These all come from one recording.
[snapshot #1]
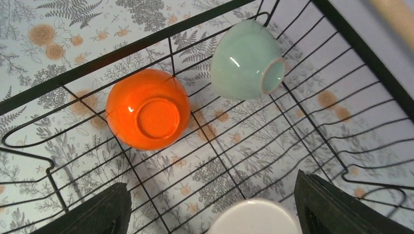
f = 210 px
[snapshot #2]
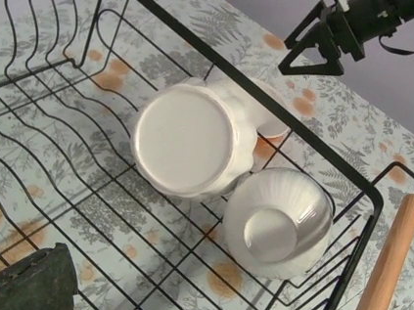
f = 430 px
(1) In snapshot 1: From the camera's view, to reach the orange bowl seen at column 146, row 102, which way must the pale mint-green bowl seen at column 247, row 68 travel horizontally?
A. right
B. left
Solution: B.
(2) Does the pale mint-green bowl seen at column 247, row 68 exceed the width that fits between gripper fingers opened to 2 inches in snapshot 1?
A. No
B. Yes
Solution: B.
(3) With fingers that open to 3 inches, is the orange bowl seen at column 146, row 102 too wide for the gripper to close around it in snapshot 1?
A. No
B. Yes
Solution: B.
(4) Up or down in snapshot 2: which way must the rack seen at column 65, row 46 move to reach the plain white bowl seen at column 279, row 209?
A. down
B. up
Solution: A.
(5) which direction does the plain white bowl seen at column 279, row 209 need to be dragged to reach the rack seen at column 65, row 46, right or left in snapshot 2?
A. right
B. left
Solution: B.
